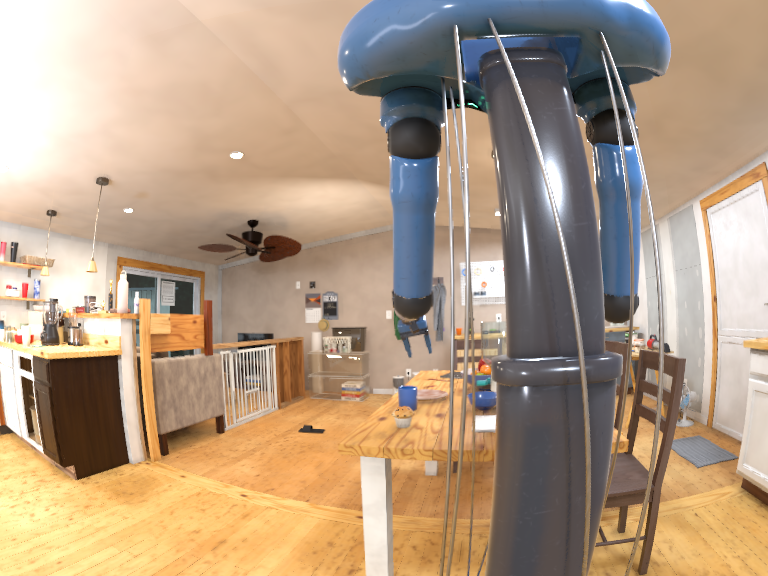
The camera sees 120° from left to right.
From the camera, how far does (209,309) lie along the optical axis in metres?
3.175

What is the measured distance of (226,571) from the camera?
1.189 metres

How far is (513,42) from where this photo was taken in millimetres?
558

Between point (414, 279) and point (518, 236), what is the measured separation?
379mm

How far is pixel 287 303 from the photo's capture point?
5917 mm

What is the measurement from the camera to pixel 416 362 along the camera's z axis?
5.305 meters

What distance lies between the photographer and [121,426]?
2.173 metres

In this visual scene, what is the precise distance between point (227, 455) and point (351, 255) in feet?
12.008

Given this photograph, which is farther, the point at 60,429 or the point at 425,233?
the point at 60,429

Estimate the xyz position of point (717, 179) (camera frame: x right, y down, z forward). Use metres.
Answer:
(2.786, -0.906, 2.081)

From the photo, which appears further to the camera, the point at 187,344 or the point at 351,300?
the point at 351,300

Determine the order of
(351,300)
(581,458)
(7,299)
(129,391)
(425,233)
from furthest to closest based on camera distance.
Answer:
1. (351,300)
2. (7,299)
3. (129,391)
4. (425,233)
5. (581,458)

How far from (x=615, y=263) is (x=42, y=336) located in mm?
3451

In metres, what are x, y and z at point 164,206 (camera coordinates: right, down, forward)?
(-2.330, -0.865, 3.363)

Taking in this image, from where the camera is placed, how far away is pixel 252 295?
6.110m

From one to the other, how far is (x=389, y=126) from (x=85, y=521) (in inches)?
93.71

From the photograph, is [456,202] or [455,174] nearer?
[455,174]

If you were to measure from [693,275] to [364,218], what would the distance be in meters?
4.134

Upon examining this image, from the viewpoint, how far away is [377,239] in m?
5.600

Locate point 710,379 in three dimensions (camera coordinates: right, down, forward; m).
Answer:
(2.983, 0.836, 2.351)

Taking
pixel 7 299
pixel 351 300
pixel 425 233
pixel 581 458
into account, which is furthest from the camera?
pixel 351 300

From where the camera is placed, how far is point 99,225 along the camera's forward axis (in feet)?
10.968

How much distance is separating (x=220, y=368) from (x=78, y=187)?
2.234 m
